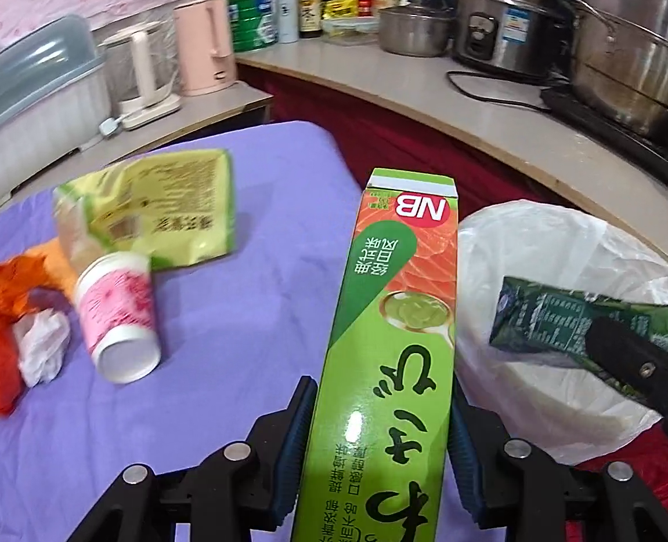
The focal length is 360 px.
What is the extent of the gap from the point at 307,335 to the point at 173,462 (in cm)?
13.7

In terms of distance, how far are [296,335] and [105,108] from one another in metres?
0.707

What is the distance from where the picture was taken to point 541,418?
0.188 meters

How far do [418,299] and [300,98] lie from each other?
0.801 m

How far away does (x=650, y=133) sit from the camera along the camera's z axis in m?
0.376

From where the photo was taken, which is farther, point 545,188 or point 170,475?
point 545,188

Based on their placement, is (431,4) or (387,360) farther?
(431,4)

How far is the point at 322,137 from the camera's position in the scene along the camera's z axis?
0.492 m

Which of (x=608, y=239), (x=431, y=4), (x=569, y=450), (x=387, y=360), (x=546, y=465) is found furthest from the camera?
(x=431, y=4)

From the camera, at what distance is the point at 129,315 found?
221 millimetres

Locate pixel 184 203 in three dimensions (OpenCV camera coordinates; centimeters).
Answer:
(-13.1, -5.9, 29.1)

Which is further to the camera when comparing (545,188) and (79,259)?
(545,188)

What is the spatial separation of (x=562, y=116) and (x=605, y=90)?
0.108 m

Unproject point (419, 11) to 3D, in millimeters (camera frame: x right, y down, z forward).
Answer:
(176, -605, 651)

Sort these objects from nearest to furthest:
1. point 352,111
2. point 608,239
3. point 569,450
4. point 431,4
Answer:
1. point 569,450
2. point 608,239
3. point 352,111
4. point 431,4

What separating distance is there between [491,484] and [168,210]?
30.4 centimetres

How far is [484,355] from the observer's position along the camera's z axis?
0.715 feet

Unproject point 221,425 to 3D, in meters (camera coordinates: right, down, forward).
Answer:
(-0.077, 0.102, 0.216)

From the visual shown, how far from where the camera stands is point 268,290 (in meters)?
0.296

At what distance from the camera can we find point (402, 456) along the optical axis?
3.38 inches

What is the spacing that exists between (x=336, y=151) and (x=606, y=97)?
1.462 feet

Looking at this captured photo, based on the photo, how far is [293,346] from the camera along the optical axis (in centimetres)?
25.9

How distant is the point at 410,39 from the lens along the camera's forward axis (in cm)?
69.5
